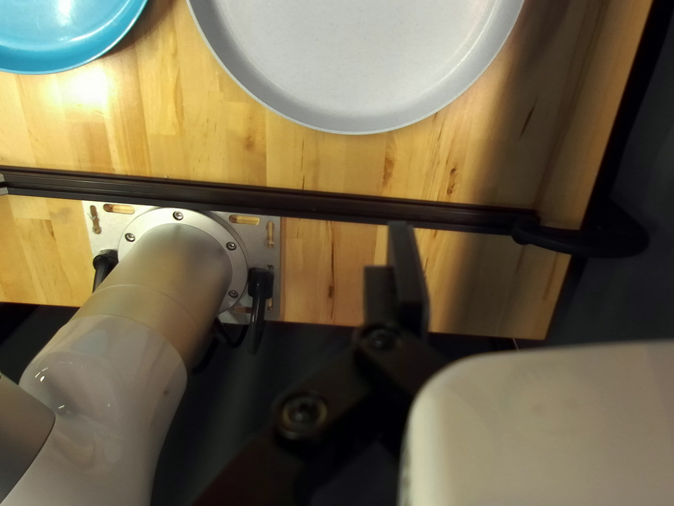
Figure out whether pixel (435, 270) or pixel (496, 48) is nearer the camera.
The nearer one is pixel (496, 48).
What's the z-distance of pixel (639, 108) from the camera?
Looks like 45.9 cm.
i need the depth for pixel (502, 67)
Estimated at 39.7 cm.
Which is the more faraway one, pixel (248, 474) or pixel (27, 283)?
Pixel (27, 283) sits farther back.
